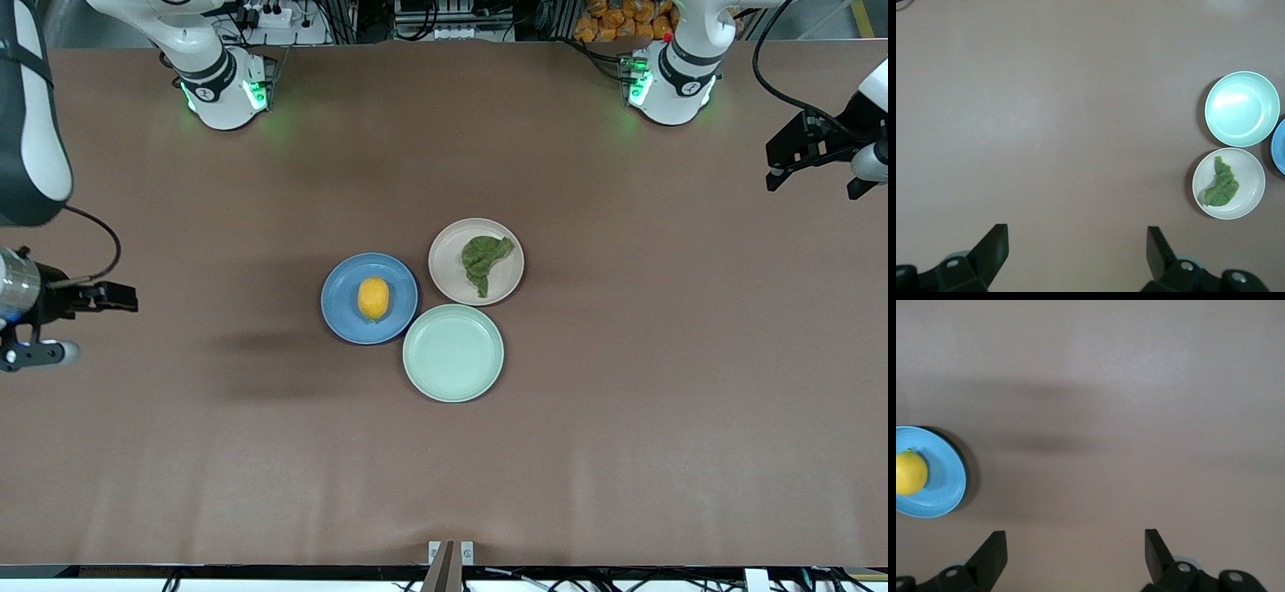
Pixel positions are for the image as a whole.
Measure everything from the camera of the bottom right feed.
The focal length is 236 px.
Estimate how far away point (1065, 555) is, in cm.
54.7
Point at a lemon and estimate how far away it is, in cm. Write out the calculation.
Position in the image: (909, 472)
Opposite edges: (912, 450), (912, 494)
Size in the image = 494 - 450 = 44 px
True size: about 8.5 cm
Depth = focal length * true size / size in the image = 236 * 8.5 / 44 = 45.6 cm
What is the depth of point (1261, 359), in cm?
41.7
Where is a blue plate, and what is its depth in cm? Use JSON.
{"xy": [947, 482], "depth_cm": 49.1}
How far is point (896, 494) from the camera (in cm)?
49.9
